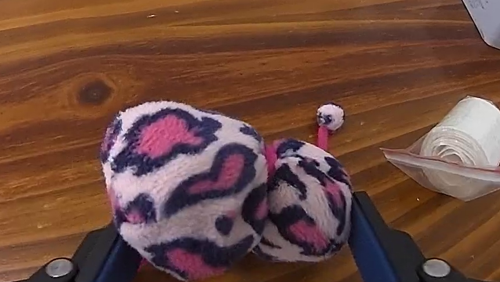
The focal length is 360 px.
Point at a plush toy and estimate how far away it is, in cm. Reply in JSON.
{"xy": [199, 192], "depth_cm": 7.9}
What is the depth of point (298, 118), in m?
0.163
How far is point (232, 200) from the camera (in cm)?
8.2
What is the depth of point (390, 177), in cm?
15.6
